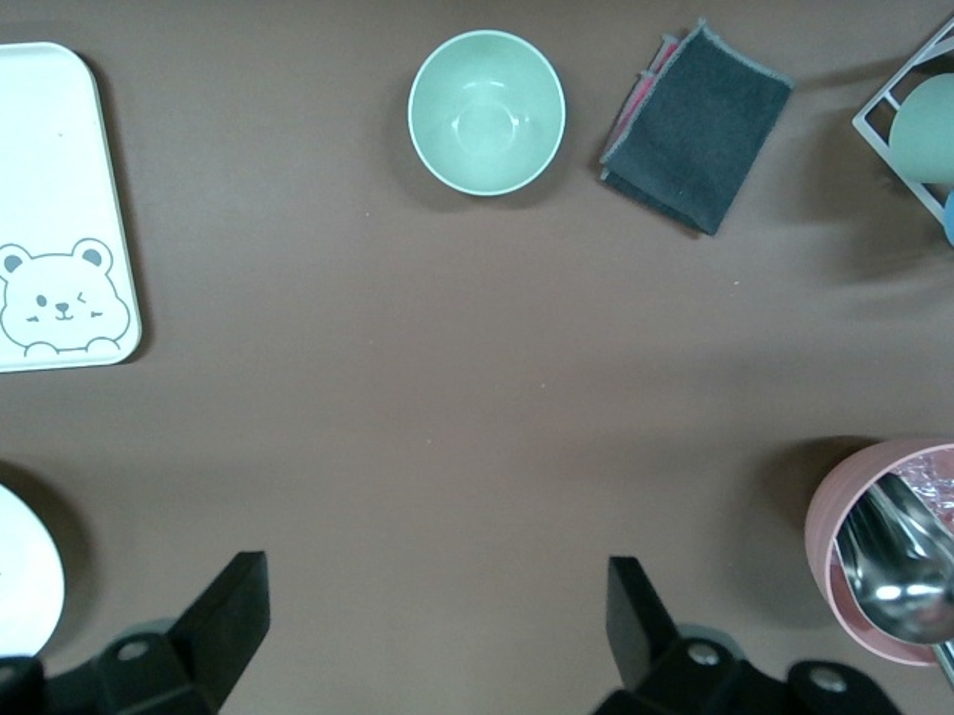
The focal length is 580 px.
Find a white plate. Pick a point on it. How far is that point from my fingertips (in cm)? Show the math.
Where the fingertips would meet: pixel (442, 569), depth ≈ 16.4 cm
White plate: pixel (67, 297), depth ≈ 51.2 cm
Forward = object depth - fingertip depth = 51.2 - 16.4 = 34.8 cm
Right of the fingertips ≈ -35.9 cm
Down from the fingertips ≈ -11.6 cm
Total distance = √(forward² + right² + down²) = √(34.8² + (-35.9)² + (-11.6)²) = 51.3 cm
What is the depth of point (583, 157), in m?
0.50
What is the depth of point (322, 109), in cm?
48.7
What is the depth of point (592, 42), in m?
0.48
